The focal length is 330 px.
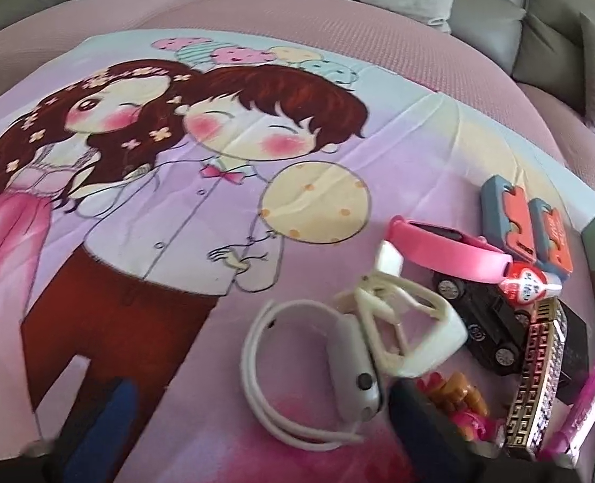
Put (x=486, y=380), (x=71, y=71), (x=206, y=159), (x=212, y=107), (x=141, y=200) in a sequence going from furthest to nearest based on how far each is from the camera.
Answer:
(x=71, y=71) > (x=212, y=107) > (x=206, y=159) > (x=141, y=200) > (x=486, y=380)

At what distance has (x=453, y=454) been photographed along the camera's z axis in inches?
2.55

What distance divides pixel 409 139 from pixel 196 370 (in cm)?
22.0

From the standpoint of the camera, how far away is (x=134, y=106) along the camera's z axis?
0.701ft

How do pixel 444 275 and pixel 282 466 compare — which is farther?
pixel 444 275

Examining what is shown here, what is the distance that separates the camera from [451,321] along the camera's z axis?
0.10 m

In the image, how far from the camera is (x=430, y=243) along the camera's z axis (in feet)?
0.47

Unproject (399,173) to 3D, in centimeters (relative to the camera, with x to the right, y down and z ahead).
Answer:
(6.9, -4.7, 21.1)

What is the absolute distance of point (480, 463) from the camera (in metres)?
0.06

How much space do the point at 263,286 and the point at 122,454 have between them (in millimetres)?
95

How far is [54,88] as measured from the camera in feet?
0.75

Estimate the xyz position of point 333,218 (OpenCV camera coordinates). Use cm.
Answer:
(2.0, -1.3, 18.0)

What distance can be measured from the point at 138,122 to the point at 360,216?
0.540 ft

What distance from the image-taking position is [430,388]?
12.9 centimetres

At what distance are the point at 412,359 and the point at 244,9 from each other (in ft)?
1.93

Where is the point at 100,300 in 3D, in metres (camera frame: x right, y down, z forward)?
(-0.088, 0.024, 0.126)

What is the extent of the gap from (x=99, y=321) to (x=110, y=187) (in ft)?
0.28

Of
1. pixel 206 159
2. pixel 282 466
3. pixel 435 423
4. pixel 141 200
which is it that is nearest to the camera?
pixel 435 423

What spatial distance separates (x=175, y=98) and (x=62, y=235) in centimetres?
13.9

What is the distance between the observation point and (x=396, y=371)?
0.314 feet

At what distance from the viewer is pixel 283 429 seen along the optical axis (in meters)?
0.10

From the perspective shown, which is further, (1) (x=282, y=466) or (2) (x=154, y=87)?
(2) (x=154, y=87)

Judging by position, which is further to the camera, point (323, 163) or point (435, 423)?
point (323, 163)
